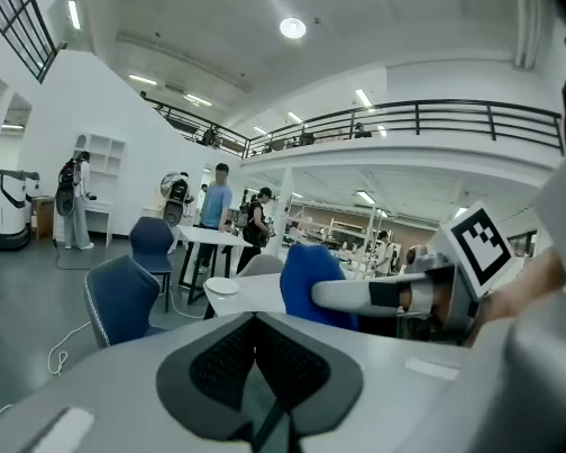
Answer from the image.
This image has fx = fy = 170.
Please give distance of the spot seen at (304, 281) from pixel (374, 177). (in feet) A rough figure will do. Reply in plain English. Best guess: 15 ft.
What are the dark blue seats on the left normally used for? Sitting on
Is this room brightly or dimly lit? Brightly lit
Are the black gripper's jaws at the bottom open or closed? The tips look apart at the near end but the jaws meet at the far end, so it appears closed.
